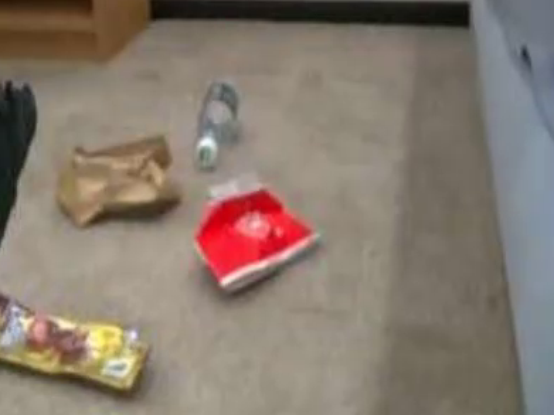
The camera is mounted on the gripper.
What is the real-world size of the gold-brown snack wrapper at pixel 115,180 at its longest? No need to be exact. Around 16 cm, longest side.
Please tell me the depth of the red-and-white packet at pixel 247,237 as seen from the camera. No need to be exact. Around 85 cm.
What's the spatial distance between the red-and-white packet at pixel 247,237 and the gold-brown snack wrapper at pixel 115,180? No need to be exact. Somewhere around 23 cm.
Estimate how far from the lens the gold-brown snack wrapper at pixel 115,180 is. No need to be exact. Depth: 97 cm.
